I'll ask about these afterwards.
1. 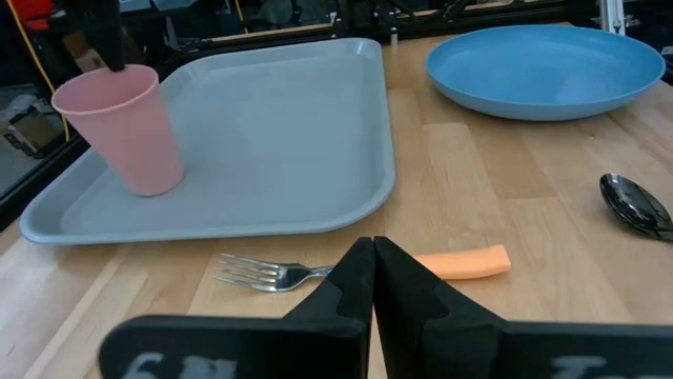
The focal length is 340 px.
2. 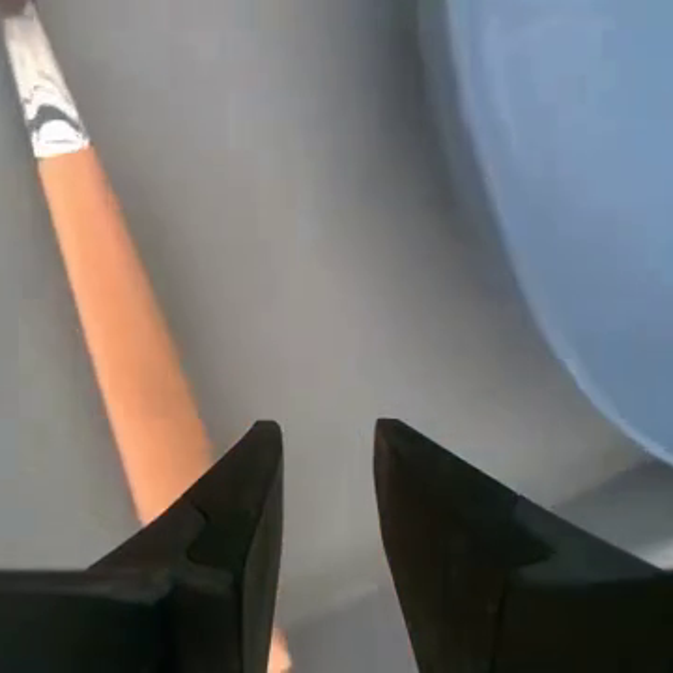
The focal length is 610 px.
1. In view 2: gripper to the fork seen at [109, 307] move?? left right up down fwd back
0.034 m left; 0.029 m up; 0.007 m back
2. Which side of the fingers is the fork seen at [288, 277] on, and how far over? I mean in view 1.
0.047 m left
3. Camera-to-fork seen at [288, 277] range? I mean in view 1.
0.246 m
